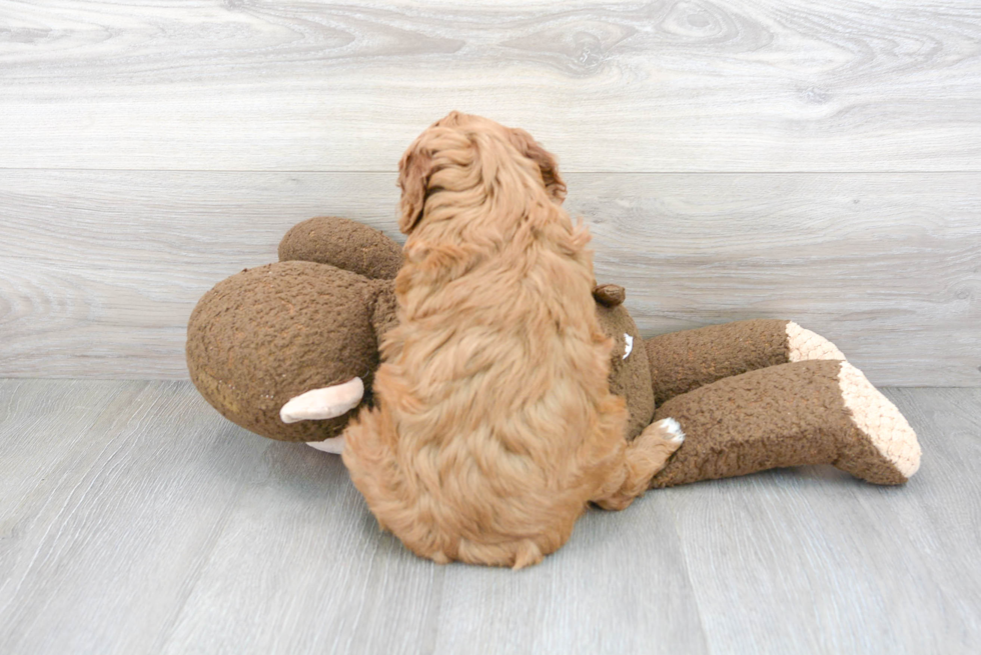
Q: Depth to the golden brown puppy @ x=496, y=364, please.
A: 623 millimeters
